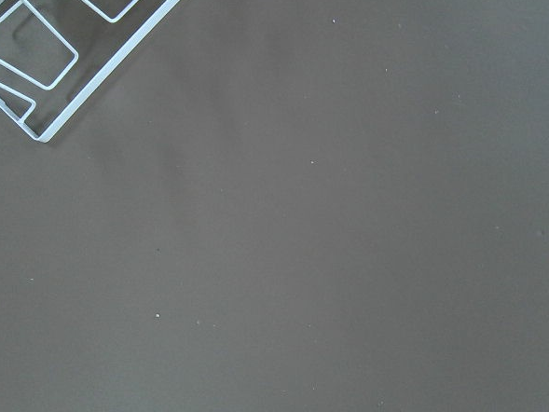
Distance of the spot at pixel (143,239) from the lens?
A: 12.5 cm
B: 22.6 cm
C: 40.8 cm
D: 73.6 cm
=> C
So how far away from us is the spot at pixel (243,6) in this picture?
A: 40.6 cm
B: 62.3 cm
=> A
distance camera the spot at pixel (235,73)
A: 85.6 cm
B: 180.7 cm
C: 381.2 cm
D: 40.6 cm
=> D
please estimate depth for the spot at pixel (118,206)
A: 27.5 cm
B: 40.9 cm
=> B
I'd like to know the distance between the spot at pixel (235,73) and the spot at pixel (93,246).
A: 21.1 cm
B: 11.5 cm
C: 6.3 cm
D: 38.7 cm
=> A
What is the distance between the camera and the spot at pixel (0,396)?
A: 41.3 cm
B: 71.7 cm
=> A
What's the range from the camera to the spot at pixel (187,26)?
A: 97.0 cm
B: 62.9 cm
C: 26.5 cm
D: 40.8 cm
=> D
